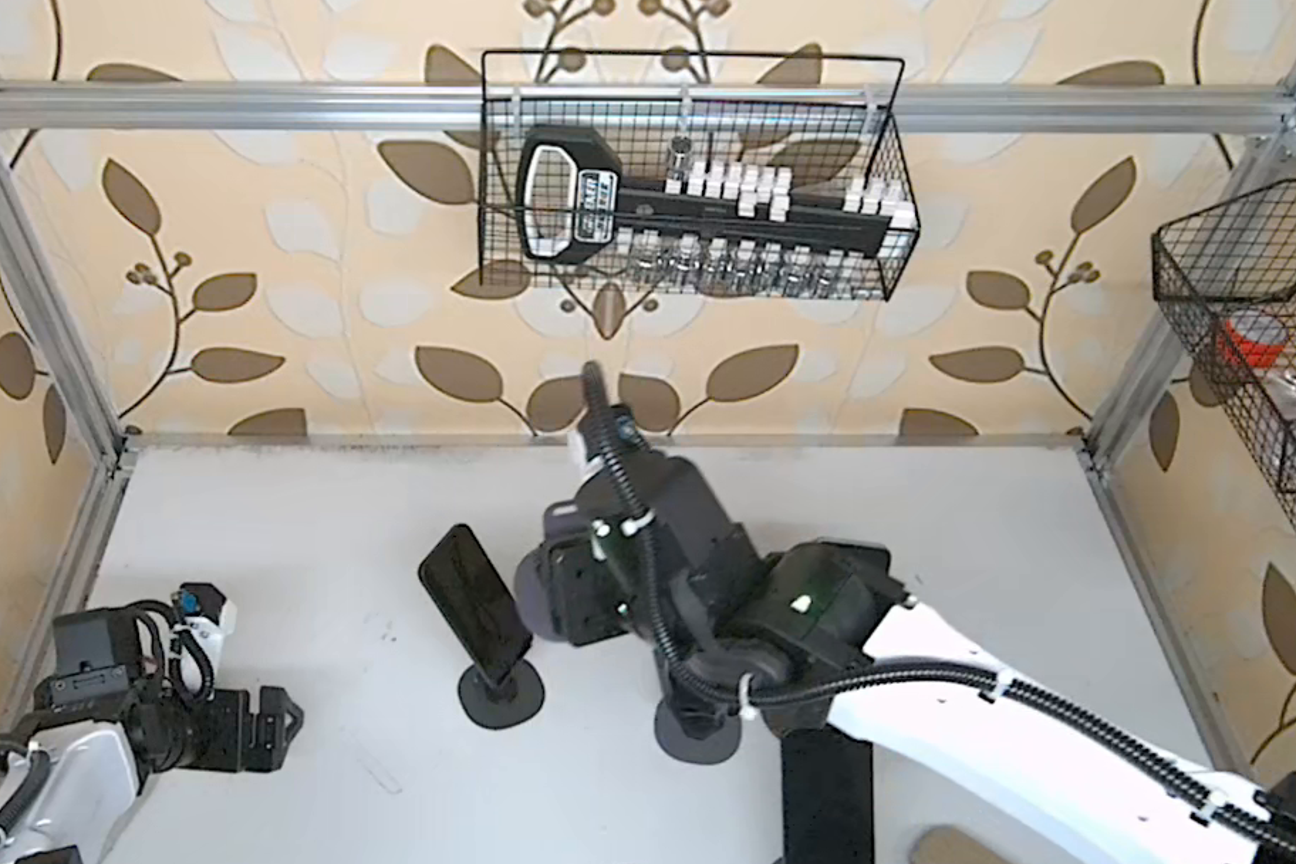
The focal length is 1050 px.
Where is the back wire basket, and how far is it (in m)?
(739, 175), 0.825 m
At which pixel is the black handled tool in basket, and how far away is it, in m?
(576, 202), 0.858 m
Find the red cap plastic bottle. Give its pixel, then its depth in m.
(1255, 338), 0.891 m
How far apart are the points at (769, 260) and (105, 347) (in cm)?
73.6
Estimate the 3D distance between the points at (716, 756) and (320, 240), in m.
0.64
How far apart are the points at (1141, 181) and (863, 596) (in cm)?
73.6
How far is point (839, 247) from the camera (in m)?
0.87
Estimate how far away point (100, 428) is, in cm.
122.6
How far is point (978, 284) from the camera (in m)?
1.10
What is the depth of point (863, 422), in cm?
122.4
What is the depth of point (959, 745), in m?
0.48
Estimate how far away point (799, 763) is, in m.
0.82
